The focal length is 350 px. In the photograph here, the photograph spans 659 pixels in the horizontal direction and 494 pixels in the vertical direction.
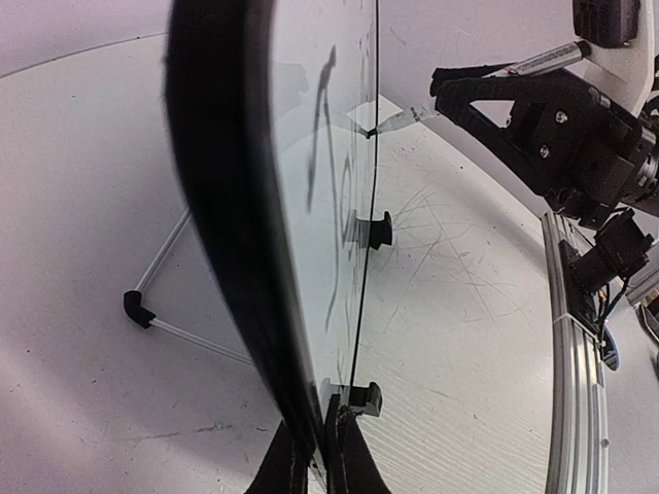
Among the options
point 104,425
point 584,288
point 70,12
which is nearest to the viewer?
point 104,425

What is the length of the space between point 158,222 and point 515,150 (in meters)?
0.241

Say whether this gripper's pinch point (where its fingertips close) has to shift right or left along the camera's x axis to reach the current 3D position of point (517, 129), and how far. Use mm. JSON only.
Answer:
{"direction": "right", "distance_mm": 106}

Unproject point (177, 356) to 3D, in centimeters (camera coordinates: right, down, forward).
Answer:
(-8.5, 6.9, 19.0)

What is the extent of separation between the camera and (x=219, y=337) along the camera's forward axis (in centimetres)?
21.0

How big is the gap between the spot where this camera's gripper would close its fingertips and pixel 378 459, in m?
0.142

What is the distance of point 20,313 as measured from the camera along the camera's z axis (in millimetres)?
156

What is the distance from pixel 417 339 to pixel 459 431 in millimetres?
86

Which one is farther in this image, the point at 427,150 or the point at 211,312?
the point at 427,150

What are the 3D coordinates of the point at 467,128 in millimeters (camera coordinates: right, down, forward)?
(75, -58, 163)

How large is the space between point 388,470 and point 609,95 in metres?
0.264

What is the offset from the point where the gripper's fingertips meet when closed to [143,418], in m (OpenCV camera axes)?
(-0.097, 0.045, 0.064)

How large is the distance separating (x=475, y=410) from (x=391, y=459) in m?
0.098

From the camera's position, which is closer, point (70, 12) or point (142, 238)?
point (142, 238)

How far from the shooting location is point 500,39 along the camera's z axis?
49.3 centimetres

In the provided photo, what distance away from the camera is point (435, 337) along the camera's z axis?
287 mm

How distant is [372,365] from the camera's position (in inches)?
9.58

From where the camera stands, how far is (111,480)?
0.421 ft

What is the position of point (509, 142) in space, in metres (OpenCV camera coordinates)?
(0.100, -0.052, 0.163)

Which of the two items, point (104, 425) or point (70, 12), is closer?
point (104, 425)

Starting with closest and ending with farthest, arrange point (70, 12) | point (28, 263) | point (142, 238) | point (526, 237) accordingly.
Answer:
1. point (28, 263)
2. point (142, 238)
3. point (70, 12)
4. point (526, 237)

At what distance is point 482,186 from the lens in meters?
0.554

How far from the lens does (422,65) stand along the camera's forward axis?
586mm

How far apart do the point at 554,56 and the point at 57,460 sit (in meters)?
0.333

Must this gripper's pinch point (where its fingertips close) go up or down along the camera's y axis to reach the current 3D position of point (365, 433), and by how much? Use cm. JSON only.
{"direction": "down", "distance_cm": 7.5}

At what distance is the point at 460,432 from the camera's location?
23.2cm

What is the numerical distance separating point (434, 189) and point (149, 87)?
0.386 meters
